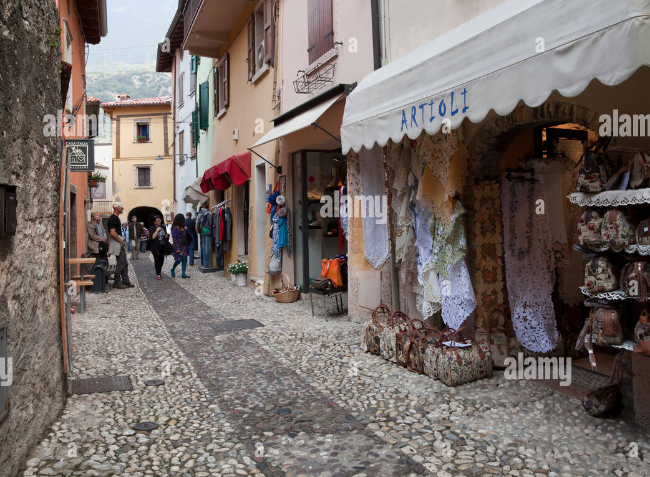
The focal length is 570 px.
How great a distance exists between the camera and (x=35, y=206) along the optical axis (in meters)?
4.00

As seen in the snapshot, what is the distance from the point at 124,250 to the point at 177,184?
587 inches

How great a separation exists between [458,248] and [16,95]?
361 centimetres

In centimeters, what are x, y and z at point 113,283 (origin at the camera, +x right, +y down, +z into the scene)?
(-477, 101, 1305)

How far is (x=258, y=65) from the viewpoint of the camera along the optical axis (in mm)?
12122

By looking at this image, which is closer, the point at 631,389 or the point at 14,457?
the point at 14,457

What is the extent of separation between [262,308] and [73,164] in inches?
147

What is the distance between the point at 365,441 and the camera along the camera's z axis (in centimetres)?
382

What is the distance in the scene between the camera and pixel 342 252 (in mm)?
9451

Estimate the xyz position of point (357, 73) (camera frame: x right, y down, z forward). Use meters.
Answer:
(0.45, -2.25, 7.66)

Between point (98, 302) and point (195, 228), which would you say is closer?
point (98, 302)

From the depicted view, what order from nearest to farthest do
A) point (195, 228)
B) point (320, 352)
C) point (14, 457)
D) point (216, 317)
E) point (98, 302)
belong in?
point (14, 457) → point (320, 352) → point (216, 317) → point (98, 302) → point (195, 228)

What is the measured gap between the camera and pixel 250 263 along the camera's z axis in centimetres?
1241

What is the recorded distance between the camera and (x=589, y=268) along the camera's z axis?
139 inches

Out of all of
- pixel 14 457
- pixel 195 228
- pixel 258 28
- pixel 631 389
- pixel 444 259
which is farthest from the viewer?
pixel 195 228

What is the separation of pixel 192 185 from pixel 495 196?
1341 centimetres

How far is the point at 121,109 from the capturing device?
113 feet

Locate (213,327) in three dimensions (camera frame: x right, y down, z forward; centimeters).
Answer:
(-153, 123, 789)

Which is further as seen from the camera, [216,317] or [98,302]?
[98,302]

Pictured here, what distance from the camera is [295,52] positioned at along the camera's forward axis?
10.1 m

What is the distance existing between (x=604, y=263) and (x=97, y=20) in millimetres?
15622

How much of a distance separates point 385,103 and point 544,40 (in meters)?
1.93

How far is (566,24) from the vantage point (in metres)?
3.19
